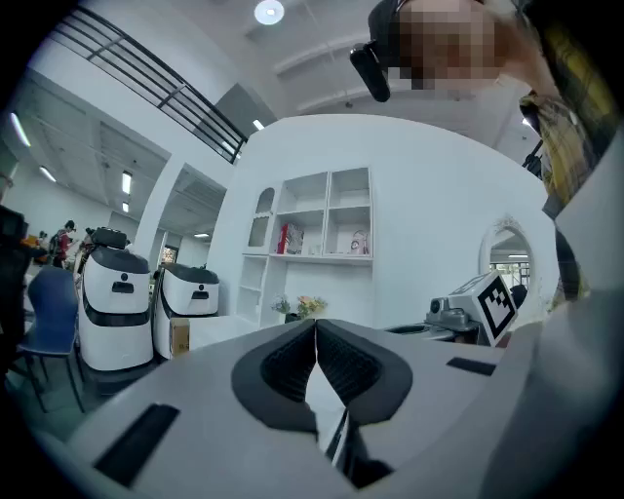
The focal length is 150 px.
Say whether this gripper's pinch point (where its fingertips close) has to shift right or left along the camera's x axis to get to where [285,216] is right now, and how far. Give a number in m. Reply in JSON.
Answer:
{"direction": "left", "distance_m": 0.212}

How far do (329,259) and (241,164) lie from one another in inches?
91.78

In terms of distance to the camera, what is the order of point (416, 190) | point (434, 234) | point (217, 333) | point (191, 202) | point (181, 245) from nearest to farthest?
1. point (217, 333)
2. point (434, 234)
3. point (416, 190)
4. point (191, 202)
5. point (181, 245)

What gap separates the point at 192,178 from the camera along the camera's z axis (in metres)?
1.898

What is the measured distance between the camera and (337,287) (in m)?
0.985

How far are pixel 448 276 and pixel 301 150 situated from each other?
1820mm

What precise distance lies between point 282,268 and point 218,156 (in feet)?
7.013

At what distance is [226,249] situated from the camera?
1.640 meters

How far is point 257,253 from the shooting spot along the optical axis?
40.86 inches

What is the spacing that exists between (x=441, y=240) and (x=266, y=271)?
3.868ft

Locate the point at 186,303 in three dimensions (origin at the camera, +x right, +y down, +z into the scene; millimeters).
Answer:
(-1040, 459, 960)

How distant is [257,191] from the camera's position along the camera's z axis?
124.6cm

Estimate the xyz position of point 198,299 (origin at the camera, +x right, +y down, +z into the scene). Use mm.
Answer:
(-995, 450, 1062)

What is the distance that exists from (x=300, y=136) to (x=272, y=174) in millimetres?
657

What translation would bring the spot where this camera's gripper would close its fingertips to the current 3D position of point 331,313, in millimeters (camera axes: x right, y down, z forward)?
(121, 392, 844)

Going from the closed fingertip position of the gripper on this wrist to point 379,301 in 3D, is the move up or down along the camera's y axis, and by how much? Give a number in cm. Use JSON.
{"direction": "down", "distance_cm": 28.1}

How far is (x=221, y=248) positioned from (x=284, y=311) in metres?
1.338

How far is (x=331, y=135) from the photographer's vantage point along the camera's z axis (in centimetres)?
141.1

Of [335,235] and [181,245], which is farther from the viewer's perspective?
[181,245]

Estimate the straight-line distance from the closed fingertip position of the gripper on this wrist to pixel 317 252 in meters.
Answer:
0.806

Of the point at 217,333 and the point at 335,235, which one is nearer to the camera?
the point at 217,333

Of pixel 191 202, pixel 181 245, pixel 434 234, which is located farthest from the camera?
pixel 181 245

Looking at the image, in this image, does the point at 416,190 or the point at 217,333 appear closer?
the point at 217,333

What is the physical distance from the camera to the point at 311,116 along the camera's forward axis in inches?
67.95

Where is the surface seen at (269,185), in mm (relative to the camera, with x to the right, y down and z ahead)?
(-368, -546, 1192)

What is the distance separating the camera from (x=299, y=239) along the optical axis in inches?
45.93

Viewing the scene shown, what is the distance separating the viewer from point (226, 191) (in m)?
2.073
